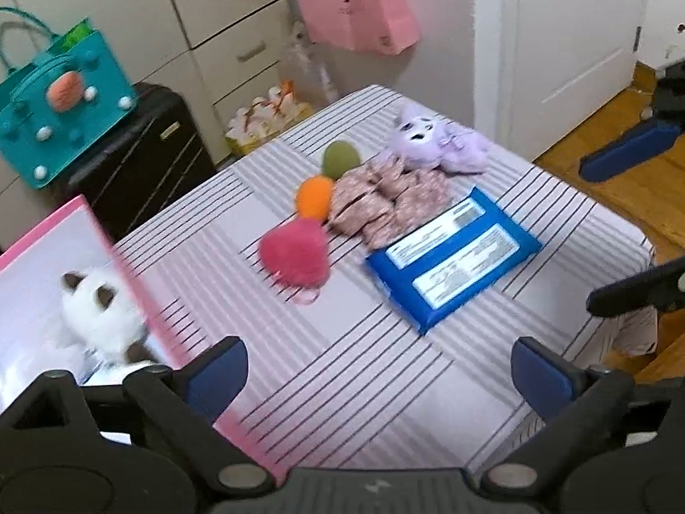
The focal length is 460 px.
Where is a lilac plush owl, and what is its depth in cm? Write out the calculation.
Location: (429, 142)
Edge pixels: (396, 127), (485, 169)
Size in the image = √((485 - 396)² + (169 - 127)²) = 98 px
Real size ≈ 9.5 cm
Distance = focal length · real size / size in the image = 460 · 9.5 / 98 = 44.6 cm
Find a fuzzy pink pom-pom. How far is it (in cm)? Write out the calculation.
Location: (295, 248)
Edge pixels: (259, 252), (327, 252)
Size in the image = 327 - 259 = 68 px
Real size ≈ 5.7 cm
Distance = focal length · real size / size in the image = 460 · 5.7 / 68 = 38.6 cm
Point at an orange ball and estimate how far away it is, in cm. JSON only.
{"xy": [312, 200], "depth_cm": 39.5}
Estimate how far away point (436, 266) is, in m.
0.356
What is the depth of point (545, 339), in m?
0.319
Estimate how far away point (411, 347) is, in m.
0.330
